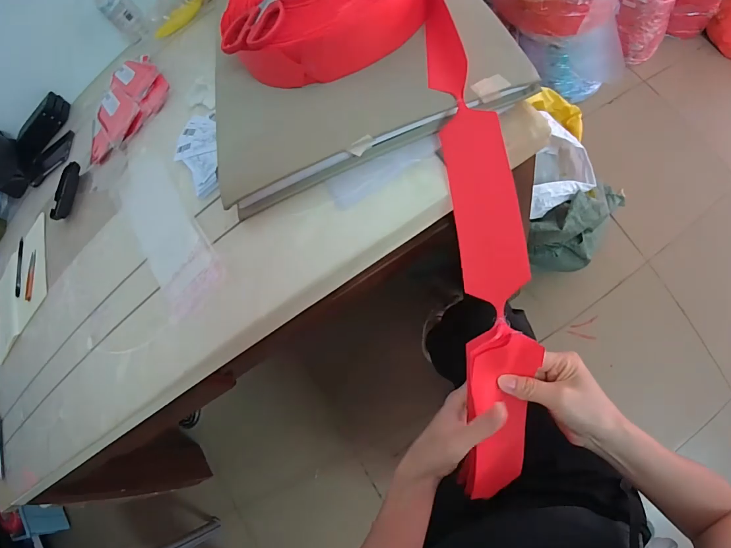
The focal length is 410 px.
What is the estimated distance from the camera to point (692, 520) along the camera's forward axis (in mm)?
238

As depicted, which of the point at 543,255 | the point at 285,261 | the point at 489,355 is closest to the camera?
the point at 489,355

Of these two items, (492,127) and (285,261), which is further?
(285,261)

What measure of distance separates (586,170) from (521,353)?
580mm

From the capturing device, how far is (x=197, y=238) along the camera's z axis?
1.467 ft

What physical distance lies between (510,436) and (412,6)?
17.72 inches

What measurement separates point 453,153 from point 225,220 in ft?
0.850

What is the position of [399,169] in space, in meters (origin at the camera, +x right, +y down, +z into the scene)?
(0.033, -0.103, 0.388)

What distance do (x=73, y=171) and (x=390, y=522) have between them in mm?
744

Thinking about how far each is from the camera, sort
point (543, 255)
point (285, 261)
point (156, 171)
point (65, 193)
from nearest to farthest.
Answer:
point (285, 261) < point (156, 171) < point (65, 193) < point (543, 255)

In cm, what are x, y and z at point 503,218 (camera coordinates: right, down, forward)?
(11.5, -4.6, 32.5)

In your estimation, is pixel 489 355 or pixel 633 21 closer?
pixel 489 355

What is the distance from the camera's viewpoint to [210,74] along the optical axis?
0.538 m

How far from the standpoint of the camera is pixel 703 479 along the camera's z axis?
0.237 m

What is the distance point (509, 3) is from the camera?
754 mm

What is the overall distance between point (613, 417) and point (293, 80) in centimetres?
46.5

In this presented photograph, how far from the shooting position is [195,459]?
1.169 metres

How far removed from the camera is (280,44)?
35.1cm

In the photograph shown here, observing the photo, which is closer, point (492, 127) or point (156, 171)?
point (492, 127)

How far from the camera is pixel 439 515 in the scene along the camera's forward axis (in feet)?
1.414

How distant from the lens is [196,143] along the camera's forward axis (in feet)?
1.580

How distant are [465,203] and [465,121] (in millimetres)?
77

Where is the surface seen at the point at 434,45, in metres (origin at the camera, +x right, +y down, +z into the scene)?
(0.066, -0.238, 0.371)
